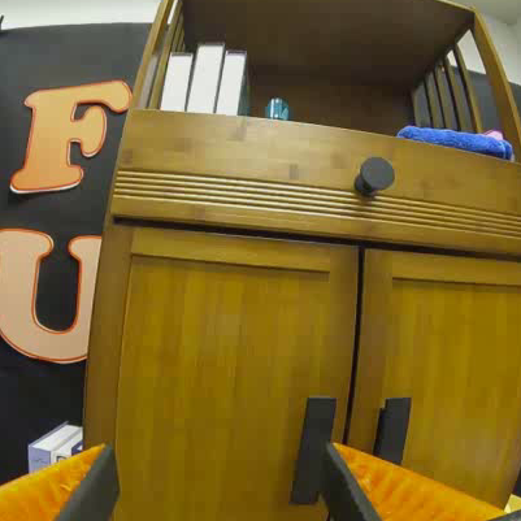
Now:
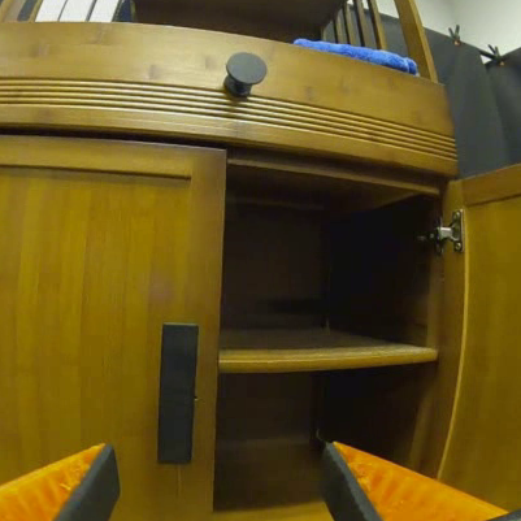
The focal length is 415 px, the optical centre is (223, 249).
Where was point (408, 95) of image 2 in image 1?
[506, 182]
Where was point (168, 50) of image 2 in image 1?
[300, 148]
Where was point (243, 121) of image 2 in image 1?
[372, 220]
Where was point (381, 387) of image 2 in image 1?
hidden
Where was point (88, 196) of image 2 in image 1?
[243, 288]
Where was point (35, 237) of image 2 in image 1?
[195, 322]
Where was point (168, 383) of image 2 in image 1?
[306, 444]
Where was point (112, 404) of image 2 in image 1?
[252, 460]
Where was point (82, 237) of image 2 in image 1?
[237, 322]
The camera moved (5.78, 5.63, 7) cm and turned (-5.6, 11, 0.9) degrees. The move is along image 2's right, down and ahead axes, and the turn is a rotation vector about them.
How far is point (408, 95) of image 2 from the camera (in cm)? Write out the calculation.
Same point in image 1: (506, 182)
Lens distortion: too large to triangulate
Depth by eye ≈ 42.2 cm
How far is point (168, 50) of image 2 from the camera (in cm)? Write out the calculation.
Same point in image 1: (300, 148)
Lens distortion: too large to triangulate
Depth by eye ≈ 37.9 cm
